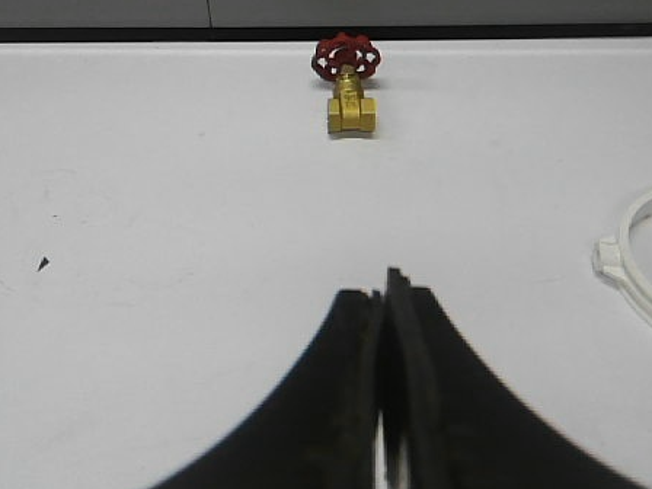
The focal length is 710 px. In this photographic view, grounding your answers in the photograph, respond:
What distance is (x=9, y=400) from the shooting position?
381mm

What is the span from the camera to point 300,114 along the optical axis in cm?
52.8

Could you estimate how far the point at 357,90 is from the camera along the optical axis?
0.507 meters

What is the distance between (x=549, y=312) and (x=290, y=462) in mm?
365

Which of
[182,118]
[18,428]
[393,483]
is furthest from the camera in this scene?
[182,118]

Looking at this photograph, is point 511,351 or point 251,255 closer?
point 511,351

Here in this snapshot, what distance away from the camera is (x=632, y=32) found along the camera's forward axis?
599 mm

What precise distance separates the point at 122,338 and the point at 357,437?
0.346 m

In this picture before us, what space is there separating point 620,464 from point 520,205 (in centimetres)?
17.5

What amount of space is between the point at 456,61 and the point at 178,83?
22.3cm

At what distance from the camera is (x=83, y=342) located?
15.83 inches

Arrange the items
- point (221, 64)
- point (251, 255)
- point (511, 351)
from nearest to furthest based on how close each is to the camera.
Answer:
point (511, 351) < point (251, 255) < point (221, 64)

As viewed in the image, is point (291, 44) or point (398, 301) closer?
point (398, 301)

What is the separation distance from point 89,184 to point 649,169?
38.3 centimetres

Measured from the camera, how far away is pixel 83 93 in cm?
54.1

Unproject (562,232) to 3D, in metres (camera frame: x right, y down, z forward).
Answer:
(0.152, -0.008, 0.452)

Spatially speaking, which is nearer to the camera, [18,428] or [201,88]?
[18,428]

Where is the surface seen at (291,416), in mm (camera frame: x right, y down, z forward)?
(-4, 19, 81)

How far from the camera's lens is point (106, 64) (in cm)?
56.6

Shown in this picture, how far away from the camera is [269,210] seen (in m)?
0.465

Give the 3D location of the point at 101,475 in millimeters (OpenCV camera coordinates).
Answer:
(-103, 106, 355)

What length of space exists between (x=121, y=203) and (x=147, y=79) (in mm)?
132

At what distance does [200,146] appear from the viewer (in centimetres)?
50.5
